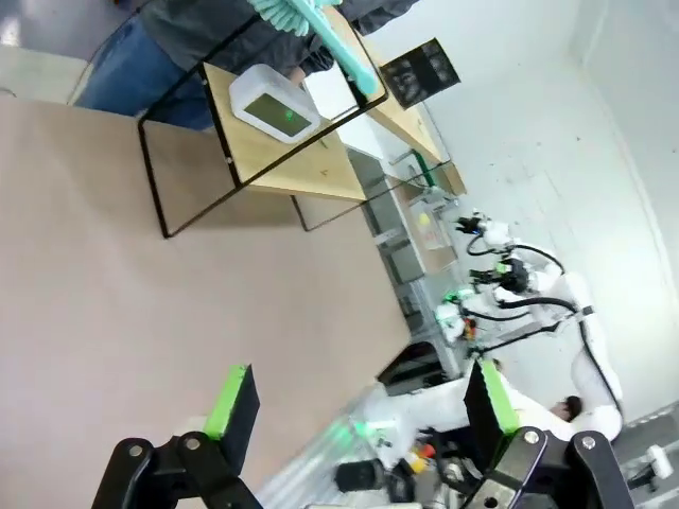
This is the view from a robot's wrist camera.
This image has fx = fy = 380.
Which has the lower depth value, point (267, 358) or point (509, 358)?
Point (267, 358)
Which has the lower depth value, point (211, 481) or point (626, 413)?
Point (211, 481)
Which has the lower depth value, point (22, 400) or point (533, 229)?
Point (22, 400)
Tell me if point (466, 110) is nearer to the camera than 8 meters.
Yep
